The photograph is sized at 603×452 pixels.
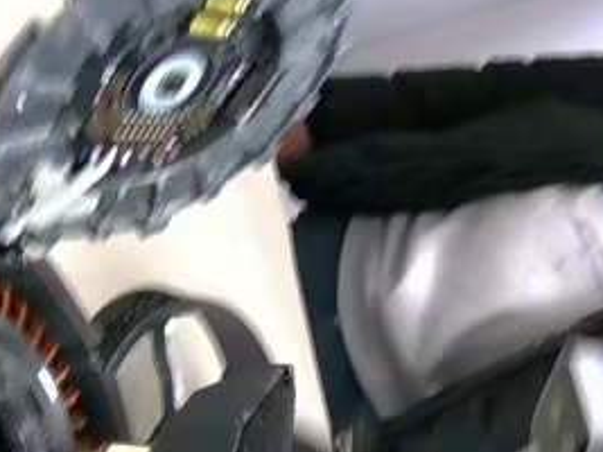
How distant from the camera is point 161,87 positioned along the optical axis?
0.669ft

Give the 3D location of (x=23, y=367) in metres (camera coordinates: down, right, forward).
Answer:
(0.032, -0.062, 0.202)

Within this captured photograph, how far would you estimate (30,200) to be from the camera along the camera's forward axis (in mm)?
206

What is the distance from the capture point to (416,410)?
2.859ft

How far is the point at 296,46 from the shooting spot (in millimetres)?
212

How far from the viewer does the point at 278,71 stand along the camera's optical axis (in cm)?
21.5

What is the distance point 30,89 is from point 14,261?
0.149 ft

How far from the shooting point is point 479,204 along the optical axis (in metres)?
0.90

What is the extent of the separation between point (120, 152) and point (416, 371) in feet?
2.34

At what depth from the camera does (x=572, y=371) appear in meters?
0.25

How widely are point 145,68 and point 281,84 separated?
3.6cm

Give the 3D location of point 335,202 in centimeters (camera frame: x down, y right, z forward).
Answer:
(-2.3, 3.6, 93.0)

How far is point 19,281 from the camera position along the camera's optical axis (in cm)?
21.0

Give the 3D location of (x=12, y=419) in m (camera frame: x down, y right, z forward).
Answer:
(0.042, -0.062, 0.194)

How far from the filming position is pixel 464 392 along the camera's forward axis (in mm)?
856
